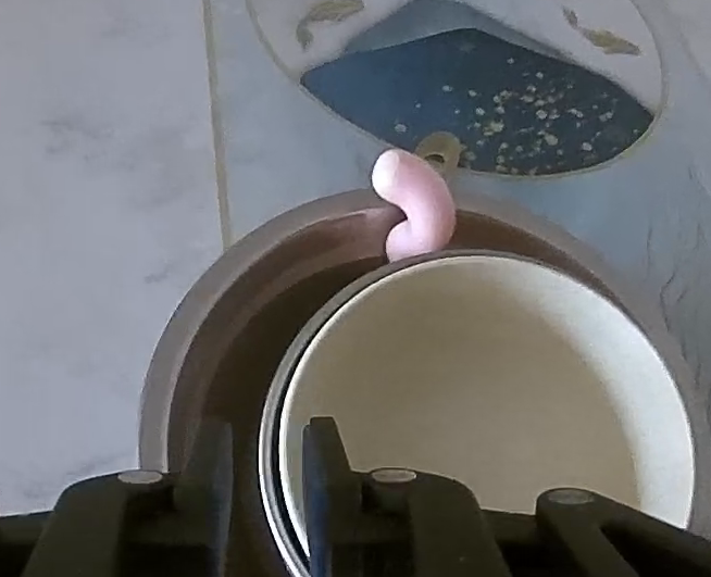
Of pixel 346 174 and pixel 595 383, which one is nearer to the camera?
pixel 595 383

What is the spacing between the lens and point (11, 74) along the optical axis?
362 mm

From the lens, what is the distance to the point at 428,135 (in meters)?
0.39

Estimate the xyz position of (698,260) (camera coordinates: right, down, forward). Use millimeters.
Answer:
(173, -12, 384)

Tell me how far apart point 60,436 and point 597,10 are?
39.5 centimetres

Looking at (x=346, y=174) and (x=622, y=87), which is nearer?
(x=346, y=174)

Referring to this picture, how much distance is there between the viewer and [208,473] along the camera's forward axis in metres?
0.11

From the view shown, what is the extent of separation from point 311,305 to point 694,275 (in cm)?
20.7

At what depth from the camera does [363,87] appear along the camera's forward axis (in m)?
0.40

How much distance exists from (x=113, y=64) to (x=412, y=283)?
0.23 metres

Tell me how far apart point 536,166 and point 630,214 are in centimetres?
5.3

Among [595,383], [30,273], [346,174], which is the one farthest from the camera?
[346,174]

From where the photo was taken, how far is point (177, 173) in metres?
0.35

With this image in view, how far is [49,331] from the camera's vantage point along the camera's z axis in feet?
0.99

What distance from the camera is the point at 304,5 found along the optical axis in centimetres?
42.3

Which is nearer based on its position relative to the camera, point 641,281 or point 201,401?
point 201,401

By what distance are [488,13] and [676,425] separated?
30.8cm

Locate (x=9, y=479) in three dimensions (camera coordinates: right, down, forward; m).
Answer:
(-0.123, 0.070, 0.268)

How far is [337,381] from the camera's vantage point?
21.4 centimetres

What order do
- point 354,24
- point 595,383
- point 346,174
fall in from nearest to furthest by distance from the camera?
1. point 595,383
2. point 346,174
3. point 354,24

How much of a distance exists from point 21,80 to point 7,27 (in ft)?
0.14

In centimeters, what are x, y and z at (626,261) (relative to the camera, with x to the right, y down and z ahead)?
(13.0, -1.2, 37.4)

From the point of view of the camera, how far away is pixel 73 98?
361 millimetres
